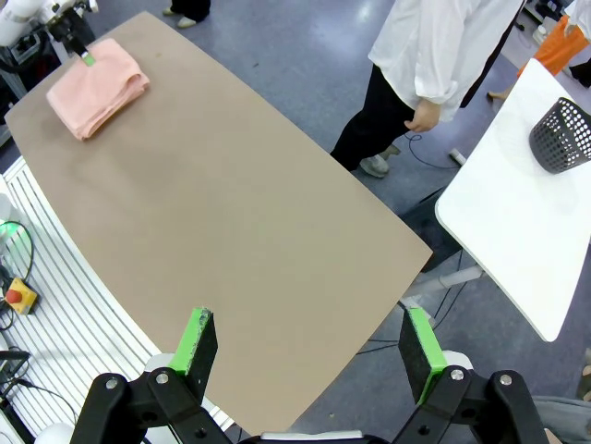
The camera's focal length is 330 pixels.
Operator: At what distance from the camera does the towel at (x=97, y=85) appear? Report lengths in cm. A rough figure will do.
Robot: Approx. 72 cm.
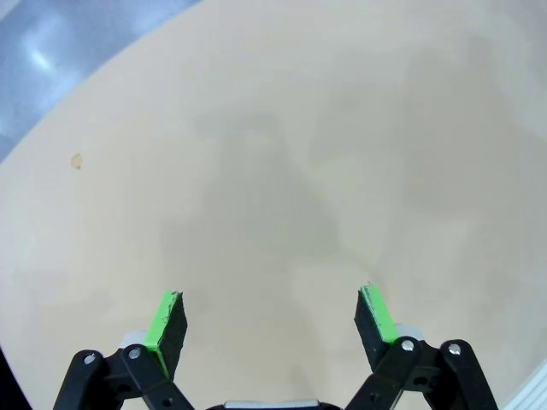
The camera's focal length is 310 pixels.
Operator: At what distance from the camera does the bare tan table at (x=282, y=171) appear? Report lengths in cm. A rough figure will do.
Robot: Approx. 28 cm.
